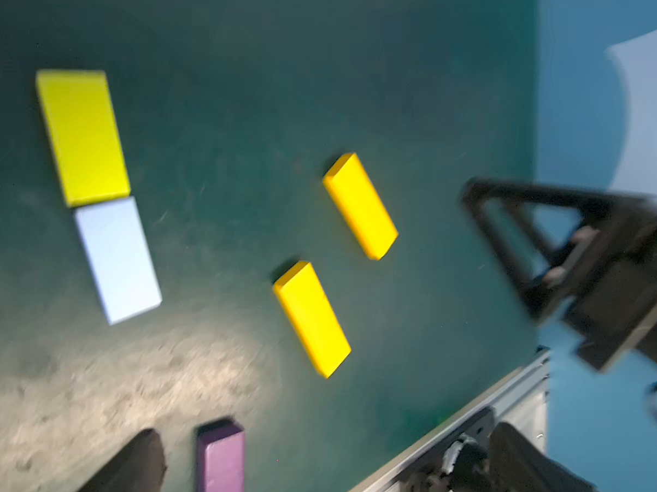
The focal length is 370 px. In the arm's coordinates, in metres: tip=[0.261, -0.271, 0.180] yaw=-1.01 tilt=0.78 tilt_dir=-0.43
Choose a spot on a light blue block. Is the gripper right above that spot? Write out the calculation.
Light blue block: at (107, 221)
Where the gripper would land: (156, 292)
Gap right in the picture ≈ -0.023 m
Gap up in the picture ≈ 0.040 m
Picture right, in the arm's axes = (cos(yaw), sin(yaw)) = (cos(-1.01), sin(-1.01)) = (0.532, -0.847)
Picture up, in the arm's axes = (-sin(yaw), cos(yaw)) = (0.847, 0.532)
Move = gap right * picture right + gap up * picture up = -0.023 * (0.532, -0.847) + 0.040 * (0.847, 0.532) = (0.022, 0.041) m
New position = tip + move = (0.261, -0.271) + (0.022, 0.041) = (0.283, -0.230) m
Distance to move = sqrt(0.022^2 + 0.041^2) = 0.047 m
Lined up (within 0.02 m)? 0.047 >= 0.02, so no
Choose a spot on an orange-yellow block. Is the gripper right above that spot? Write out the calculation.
Orange-yellow block: at (297, 288)
Where the gripper would land: (156, 292)
Gap right in the picture ≈ 0.100 m
Gap up in the picture ≈ -0.016 m
Picture right, in the arm's axes = (cos(yaw), sin(yaw)) = (cos(-1.01), sin(-1.01)) = (0.532, -0.847)
Picture up, in the arm's axes = (-sin(yaw), cos(yaw)) = (0.847, 0.532)
Move = gap right * picture right + gap up * picture up = 0.100 * (0.532, -0.847) + (-0.016) * (0.847, 0.532) = (0.040, -0.093) m
New position = tip + move = (0.261, -0.271) + (0.040, -0.093) = (0.301, -0.364) m
Distance to move = sqrt(0.040^2 + (-0.093)^2) = 0.101 m
Lined up (within 0.02 m)? 0.101 >= 0.02, so no
